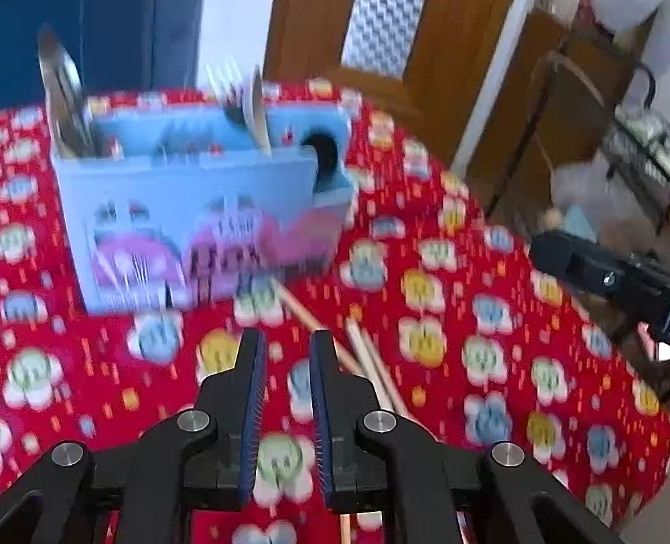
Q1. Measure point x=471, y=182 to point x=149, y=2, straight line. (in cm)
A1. 131.6 centimeters

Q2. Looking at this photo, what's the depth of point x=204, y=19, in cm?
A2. 137.1 centimeters

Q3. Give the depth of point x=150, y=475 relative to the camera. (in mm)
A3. 63 millimeters

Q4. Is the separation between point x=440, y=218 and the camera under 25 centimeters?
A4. no

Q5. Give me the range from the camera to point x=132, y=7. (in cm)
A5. 89.1 centimeters

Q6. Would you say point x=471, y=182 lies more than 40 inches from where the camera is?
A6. yes

